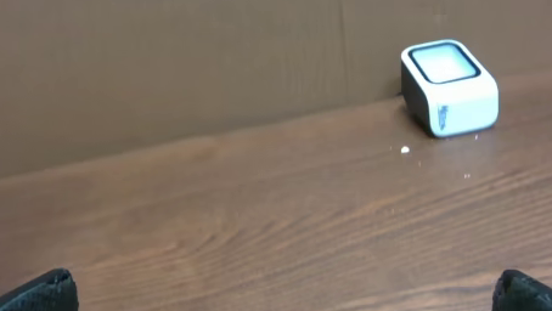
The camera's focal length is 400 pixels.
- camera depth of pixel [292, 289]: 32.7 cm
- estimated depth of pixel [326, 23]: 58.4 cm
- pixel [467, 67] range from camera: 50.4 cm
- pixel [80, 235] observed depth: 45.0 cm
